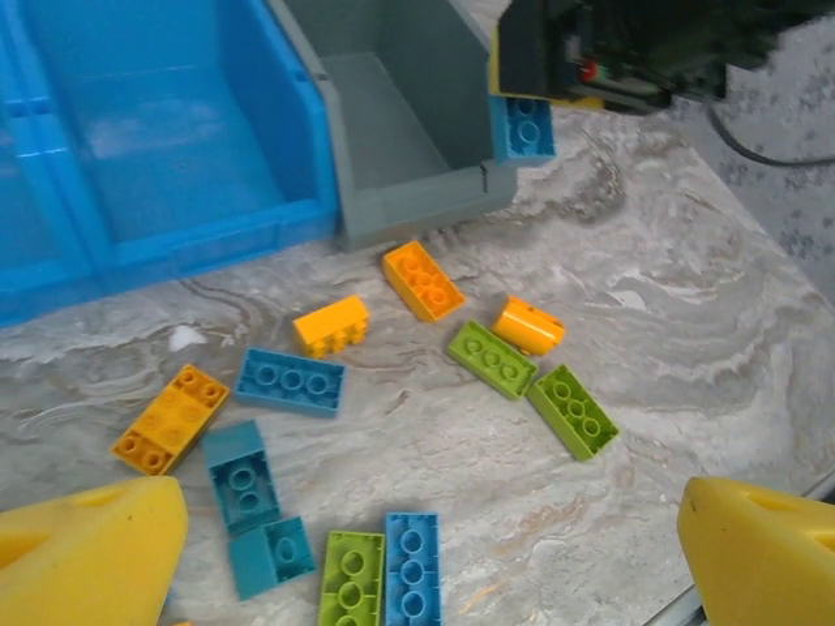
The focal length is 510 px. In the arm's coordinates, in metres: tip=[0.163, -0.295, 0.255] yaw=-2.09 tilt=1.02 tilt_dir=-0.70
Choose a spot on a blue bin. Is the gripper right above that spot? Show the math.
Blue bin: pixel (178, 114)
Where the gripper would land: (315, 586)
Error right in the image: about -0.153 m
Error up in the image: about 0.343 m
Image right, in the arm's axes = (cos(yaw), sin(yaw)) = (cos(-2.09), sin(-2.09)) = (-0.496, -0.868)
Image up, in the arm's axes = (-sin(yaw), cos(yaw)) = (0.868, -0.496)
Move = error right * image right + error up * image up = -0.153 * (-0.496, -0.868) + 0.343 * (0.868, -0.496) = (0.374, -0.037) m
New position = tip + move = (0.163, -0.295) + (0.374, -0.037) = (0.537, -0.332) m
Distance to move = sqrt(0.374^2 + (-0.037)^2) = 0.376 m
Lined up (within 0.02 m)? 0.376 >= 0.02, so no
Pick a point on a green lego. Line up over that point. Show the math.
Green lego: pixel (476, 348)
Where the gripper would land: (315, 586)
Error right in the image: about 0.101 m
Error up in the image: about 0.159 m
Image right, in the arm's axes = (cos(yaw), sin(yaw)) = (cos(-2.09), sin(-2.09)) = (-0.496, -0.868)
Image up, in the arm's axes = (-sin(yaw), cos(yaw)) = (0.868, -0.496)
Move = error right * image right + error up * image up = 0.101 * (-0.496, -0.868) + 0.159 * (0.868, -0.496) = (0.088, -0.167) m
New position = tip + move = (0.163, -0.295) + (0.088, -0.167) = (0.251, -0.462) m
Distance to move = sqrt(0.088^2 + (-0.167)^2) = 0.189 m
Lined up before the move (within 0.02 m)? 0.189 >= 0.02, so no
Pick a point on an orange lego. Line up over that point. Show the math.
Orange lego: pixel (161, 437)
Where the gripper would land: (315, 586)
Error right in the image: about -0.096 m
Error up in the image: about 0.072 m
Image right, in the arm's axes = (cos(yaw), sin(yaw)) = (cos(-2.09), sin(-2.09)) = (-0.496, -0.868)
Image up, in the arm's axes = (-sin(yaw), cos(yaw)) = (0.868, -0.496)
Move = error right * image right + error up * image up = -0.096 * (-0.496, -0.868) + 0.072 * (0.868, -0.496) = (0.110, 0.048) m
New position = tip + move = (0.163, -0.295) + (0.110, 0.048) = (0.273, -0.247) m
Distance to move = sqrt(0.110^2 + 0.048^2) = 0.120 m
Lined up before the move (within 0.02 m)? 0.120 >= 0.02, so no
